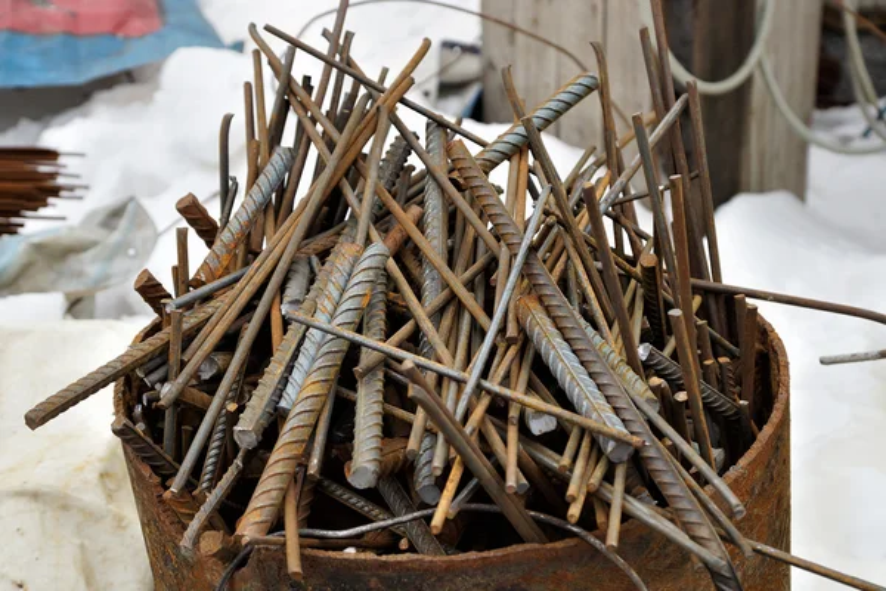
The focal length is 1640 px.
Give me a length estimate for the ribbed rebar at (428, 296). Tell me briefly.
Answer: The estimated length of the ribbed rebar at (428, 296) is 0.33 m.
Report the depth value at the rusty rebar at (312, 398). Tell me briefly.
Answer: In this image, the depth of the rusty rebar at (312, 398) is roughly 1.33 m.
The length of the rusty rebar at (312, 398) is what? Tell me briefly.
Answer: End to end, the rusty rebar at (312, 398) spans about 0.26 m.
What distance separates the ribbed rebar at (428, 296) from the camera? Tell me briefly.
Answer: The ribbed rebar at (428, 296) appears at a camera distance of 1.44 m.
